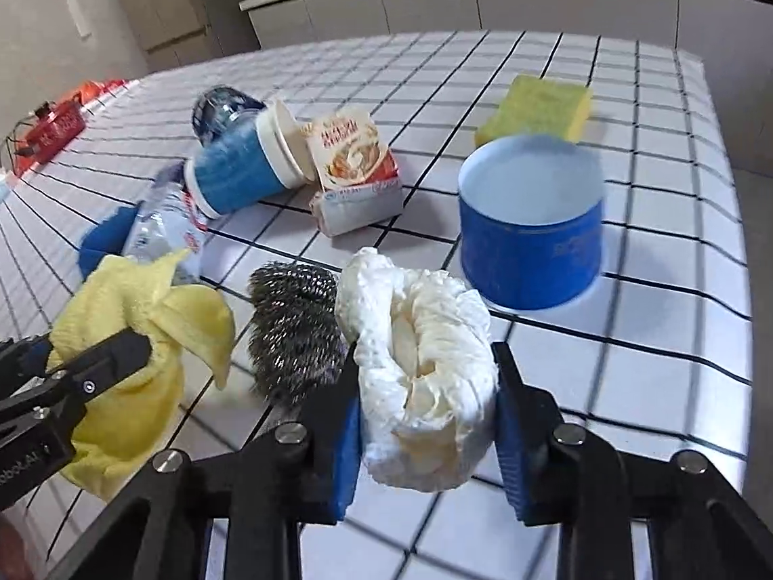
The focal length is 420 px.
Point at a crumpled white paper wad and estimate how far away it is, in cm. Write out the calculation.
Position in the image: (423, 377)
Endpoints: (357, 378), (492, 353)
Size in pixels = √((492 − 357)² + (378 − 353)²) = 137 px
True size ≈ 3.4 cm
Distance from the camera = focal length × true size / size in pixels = 420 × 3.4 / 137 = 10.4 cm
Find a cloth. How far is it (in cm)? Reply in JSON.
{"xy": [145, 322], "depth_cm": 14.2}
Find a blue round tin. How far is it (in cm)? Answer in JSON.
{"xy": [531, 228], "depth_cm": 16.3}
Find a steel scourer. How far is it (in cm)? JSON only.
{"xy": [294, 329], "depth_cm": 16.3}
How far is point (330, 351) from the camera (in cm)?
16.0
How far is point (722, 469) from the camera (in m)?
0.120
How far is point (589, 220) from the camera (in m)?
0.165
